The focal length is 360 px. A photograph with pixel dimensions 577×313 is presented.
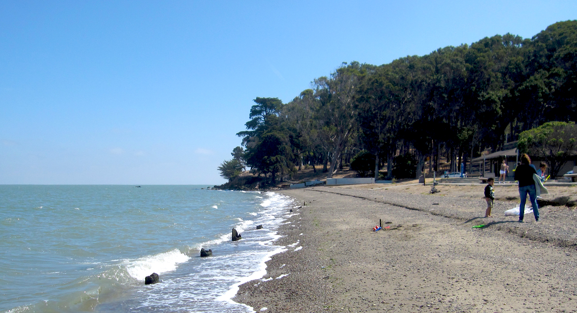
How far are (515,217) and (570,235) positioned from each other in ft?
9.46

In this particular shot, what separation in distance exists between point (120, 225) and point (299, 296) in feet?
56.0

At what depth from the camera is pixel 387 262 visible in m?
7.21

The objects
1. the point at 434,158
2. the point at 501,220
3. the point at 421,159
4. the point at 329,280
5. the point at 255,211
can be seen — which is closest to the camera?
the point at 329,280

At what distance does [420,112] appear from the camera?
1683 inches

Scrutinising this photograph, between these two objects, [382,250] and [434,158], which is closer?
[382,250]

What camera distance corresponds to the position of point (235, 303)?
6.12 m

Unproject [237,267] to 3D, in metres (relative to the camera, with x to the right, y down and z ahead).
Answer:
(-1.26, 2.71, 8.95)

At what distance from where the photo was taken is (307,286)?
636 cm

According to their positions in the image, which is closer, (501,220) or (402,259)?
(402,259)

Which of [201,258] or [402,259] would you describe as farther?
[201,258]

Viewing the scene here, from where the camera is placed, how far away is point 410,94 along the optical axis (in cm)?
4388

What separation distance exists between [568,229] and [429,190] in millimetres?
17217

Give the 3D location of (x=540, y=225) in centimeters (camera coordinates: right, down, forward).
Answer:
(590, 162, 853)

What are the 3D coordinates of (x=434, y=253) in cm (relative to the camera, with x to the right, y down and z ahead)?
(297, 197, 740)

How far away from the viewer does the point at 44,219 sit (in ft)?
79.6

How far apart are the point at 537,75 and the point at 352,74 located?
71.1 ft

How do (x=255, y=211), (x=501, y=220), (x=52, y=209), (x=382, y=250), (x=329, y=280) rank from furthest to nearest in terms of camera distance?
(x=52, y=209)
(x=255, y=211)
(x=501, y=220)
(x=382, y=250)
(x=329, y=280)

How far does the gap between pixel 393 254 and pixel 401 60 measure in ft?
142

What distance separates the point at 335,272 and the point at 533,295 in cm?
325

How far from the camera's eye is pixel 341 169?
6719 centimetres

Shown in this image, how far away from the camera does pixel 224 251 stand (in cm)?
1143

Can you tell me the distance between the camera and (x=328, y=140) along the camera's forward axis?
5541 cm
